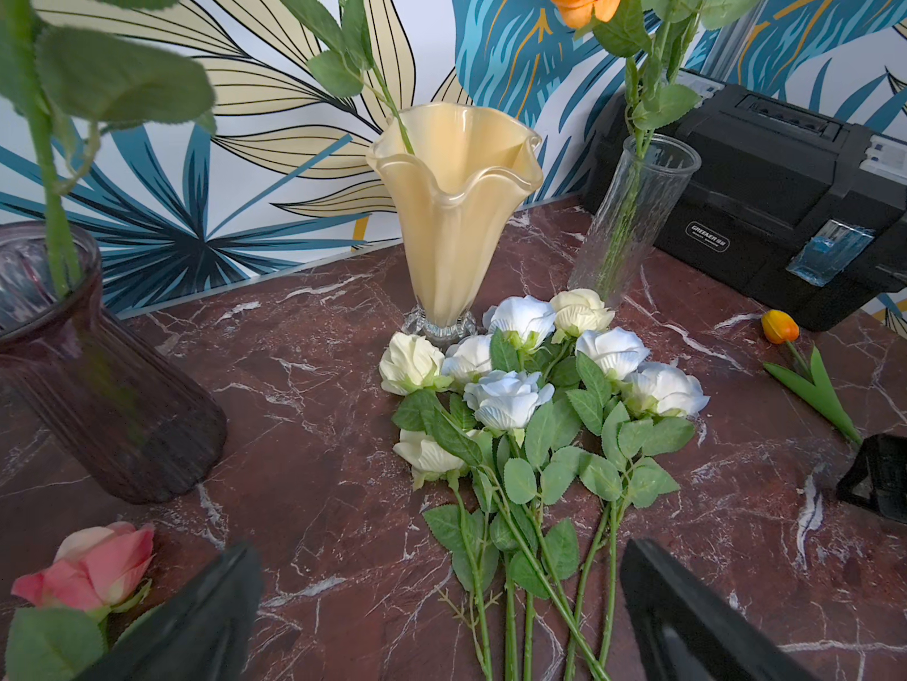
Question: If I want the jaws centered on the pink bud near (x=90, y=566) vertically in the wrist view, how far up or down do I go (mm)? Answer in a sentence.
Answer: That's 167 mm down, gripper frame.

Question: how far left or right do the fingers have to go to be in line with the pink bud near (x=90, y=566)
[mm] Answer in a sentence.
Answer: It comes to 247 mm to the left.

